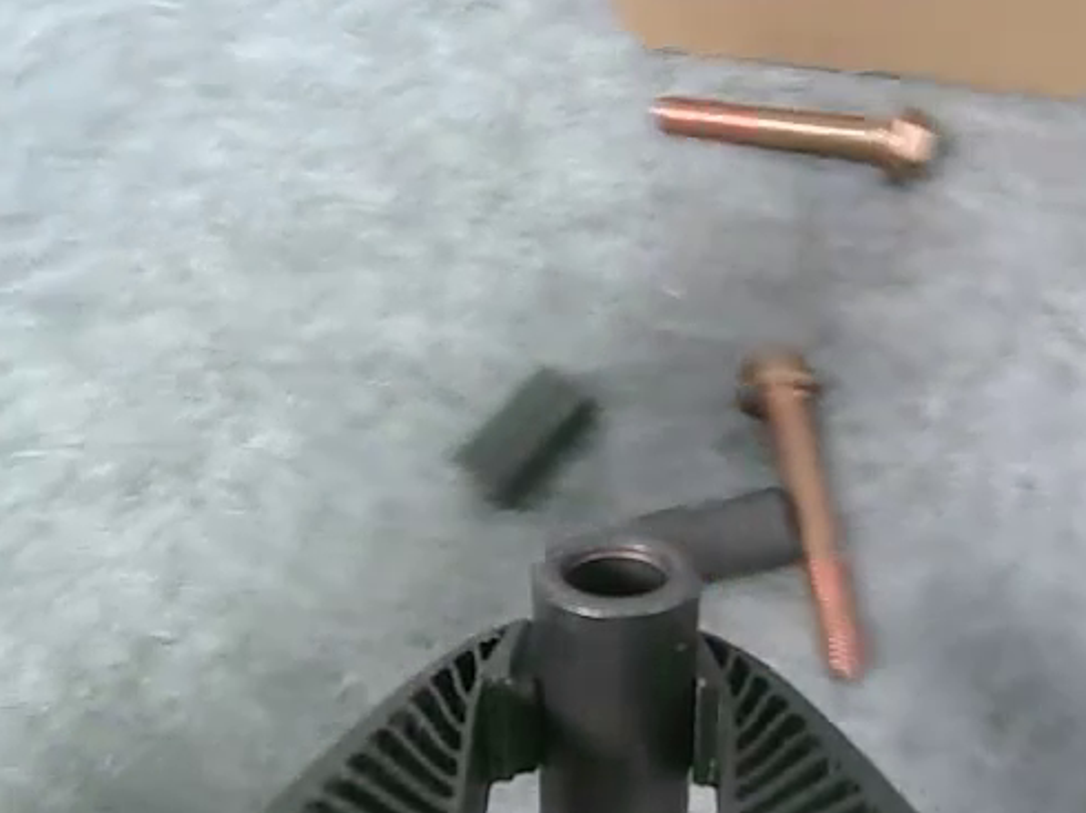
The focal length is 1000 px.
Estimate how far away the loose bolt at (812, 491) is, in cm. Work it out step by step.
Actual size ≈ 7.4 cm
Edges: (772, 352), (863, 667)
Size in pixels = √((863 − 772)² + (667 − 352)²) = 328 px
Distance from the camera = focal length × actual size / size in pixels = 1000 × 7.4 / 328 = 22.6 cm
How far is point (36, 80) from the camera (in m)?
0.325
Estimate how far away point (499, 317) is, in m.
0.265
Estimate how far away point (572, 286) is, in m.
0.265
